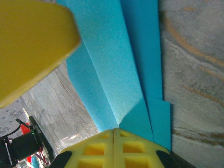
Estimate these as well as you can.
the folded layers seen at (x=115, y=70)–the spot at pixel (x=74, y=102) distance (centimetres):
8.1
the spot at pixel (x=91, y=62)–the spot at pixel (x=38, y=126) distance (centimetres):
39.4
the spot at pixel (x=63, y=131)–the spot at pixel (x=216, y=106) distance (centimetres):
19.8
the spot at pixel (x=203, y=64)–the spot at pixel (x=84, y=130) distance (centimetres):
12.4
estimated depth of the folded layers seen at (x=115, y=70) (centimetres):
7.8
the spot at pixel (x=38, y=126) vs the spot at pixel (x=203, y=64) nearer:
spot at pixel (x=203, y=64)
